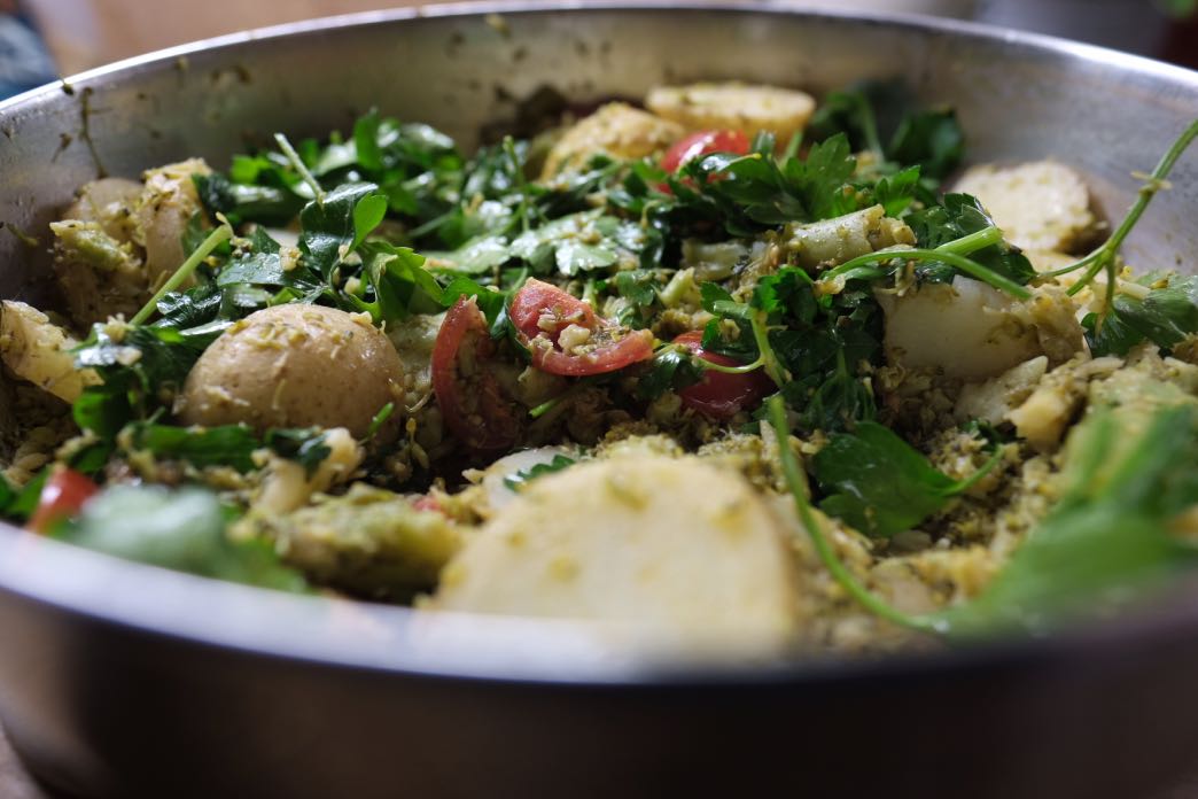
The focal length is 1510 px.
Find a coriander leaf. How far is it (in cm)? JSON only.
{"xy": [174, 535], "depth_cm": 20.4}
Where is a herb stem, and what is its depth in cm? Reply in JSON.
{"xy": [823, 542], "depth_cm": 21.3}
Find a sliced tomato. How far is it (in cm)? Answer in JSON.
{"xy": [471, 382], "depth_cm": 27.5}
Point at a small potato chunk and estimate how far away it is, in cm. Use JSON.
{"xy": [636, 556], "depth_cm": 20.2}
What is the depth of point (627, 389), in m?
0.274
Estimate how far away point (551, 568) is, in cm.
20.3
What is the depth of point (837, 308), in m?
0.269
